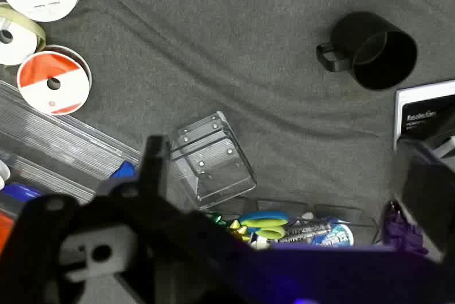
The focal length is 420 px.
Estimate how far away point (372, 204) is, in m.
0.79
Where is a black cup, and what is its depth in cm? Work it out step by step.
Position in the image: (370, 61)
Endpoints: (331, 32), (410, 72)
Apparent size = sqrt((410 - 331)^2 + (72 - 32)^2) = 89 px
Real size: about 11.9 cm
Distance = focal length * real size / apparent size = 420 * 11.9 / 89 = 56.2 cm
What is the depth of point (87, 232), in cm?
10.7
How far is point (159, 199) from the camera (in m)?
0.11
